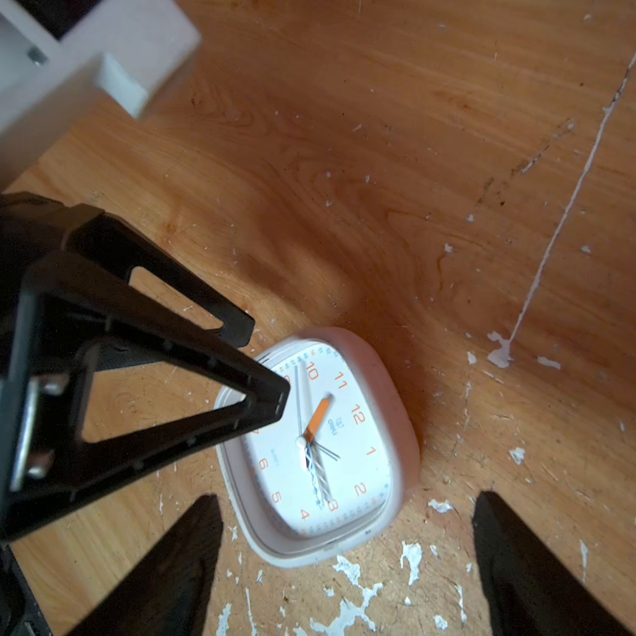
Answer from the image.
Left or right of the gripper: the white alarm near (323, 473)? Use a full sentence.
In this image, the white alarm near (323, 473) sits on the gripper's left.

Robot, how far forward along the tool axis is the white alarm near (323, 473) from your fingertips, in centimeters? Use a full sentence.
The approach-axis offset between the TCP and the white alarm near (323, 473) is 7.6 cm.

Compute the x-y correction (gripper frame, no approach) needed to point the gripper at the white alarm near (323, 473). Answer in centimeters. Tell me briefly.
Shift 1.6 cm to the left and 7.4 cm down.

